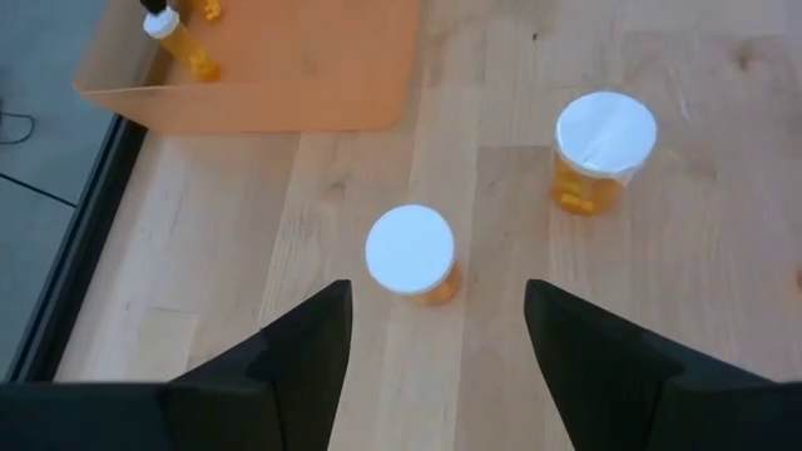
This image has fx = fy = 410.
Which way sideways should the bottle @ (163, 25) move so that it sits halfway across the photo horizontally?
right

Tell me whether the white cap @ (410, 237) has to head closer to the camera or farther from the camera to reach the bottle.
farther

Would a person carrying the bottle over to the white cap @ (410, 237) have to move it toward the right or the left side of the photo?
right

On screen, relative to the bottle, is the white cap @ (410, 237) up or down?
down

